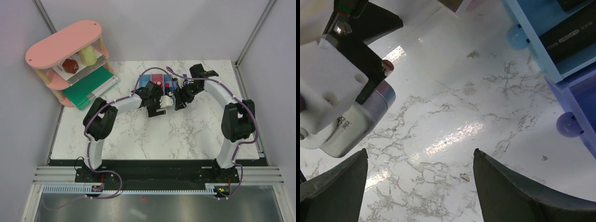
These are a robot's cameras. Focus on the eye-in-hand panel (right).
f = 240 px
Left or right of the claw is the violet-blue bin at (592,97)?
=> right
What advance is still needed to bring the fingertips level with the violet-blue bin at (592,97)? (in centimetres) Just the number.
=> 6.0
